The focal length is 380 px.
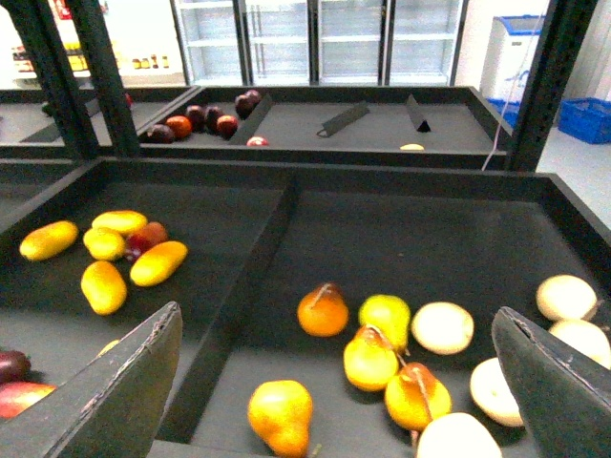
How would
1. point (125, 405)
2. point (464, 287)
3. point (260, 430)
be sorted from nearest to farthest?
point (125, 405)
point (260, 430)
point (464, 287)

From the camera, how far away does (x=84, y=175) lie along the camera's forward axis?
101.5 centimetres

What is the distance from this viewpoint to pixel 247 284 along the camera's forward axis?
0.663m

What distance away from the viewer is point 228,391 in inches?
20.81

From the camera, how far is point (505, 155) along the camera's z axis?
41.16 inches

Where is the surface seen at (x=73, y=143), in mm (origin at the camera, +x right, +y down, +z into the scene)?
(-667, -259, 1084)

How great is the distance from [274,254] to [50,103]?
0.758 m

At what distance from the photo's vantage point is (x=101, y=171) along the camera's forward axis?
1090 millimetres

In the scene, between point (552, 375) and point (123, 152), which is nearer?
point (552, 375)

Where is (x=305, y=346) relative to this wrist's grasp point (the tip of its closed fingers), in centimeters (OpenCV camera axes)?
(-0.8, 15.2, 48.5)

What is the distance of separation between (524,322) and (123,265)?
78.6 centimetres

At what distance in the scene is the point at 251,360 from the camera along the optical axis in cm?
57.2

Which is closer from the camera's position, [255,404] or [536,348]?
[536,348]

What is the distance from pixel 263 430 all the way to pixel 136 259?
46.3cm

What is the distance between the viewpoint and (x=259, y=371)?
0.555 meters

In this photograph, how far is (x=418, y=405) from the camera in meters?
0.428

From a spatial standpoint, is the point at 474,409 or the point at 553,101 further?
the point at 553,101

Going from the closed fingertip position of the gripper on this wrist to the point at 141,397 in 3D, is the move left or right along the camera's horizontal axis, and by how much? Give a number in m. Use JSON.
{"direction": "left", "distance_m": 0.042}

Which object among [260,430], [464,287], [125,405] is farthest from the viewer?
[464,287]

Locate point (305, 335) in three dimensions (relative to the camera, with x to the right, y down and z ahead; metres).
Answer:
(-0.001, 0.163, 0.606)

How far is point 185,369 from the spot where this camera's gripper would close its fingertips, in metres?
0.434

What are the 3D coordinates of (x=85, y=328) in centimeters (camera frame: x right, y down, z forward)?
(-36.9, 16.0, 63.2)

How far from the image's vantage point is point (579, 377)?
7.3 centimetres

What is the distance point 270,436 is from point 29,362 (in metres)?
0.377

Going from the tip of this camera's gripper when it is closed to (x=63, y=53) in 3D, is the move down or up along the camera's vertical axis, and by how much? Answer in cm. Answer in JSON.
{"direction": "up", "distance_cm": 48.1}

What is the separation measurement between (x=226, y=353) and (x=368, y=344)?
0.714 feet

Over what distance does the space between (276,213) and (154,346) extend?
2.456 feet
